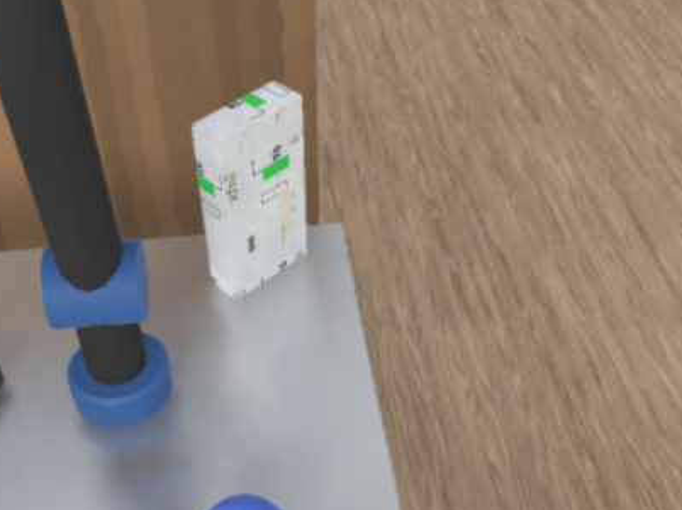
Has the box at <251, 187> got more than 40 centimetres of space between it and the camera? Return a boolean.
True
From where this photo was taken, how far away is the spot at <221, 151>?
72.7 centimetres.
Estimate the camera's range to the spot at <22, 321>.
81.8 centimetres.
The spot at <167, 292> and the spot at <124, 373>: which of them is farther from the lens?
The spot at <167, 292>.
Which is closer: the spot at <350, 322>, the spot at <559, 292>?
The spot at <350, 322>.
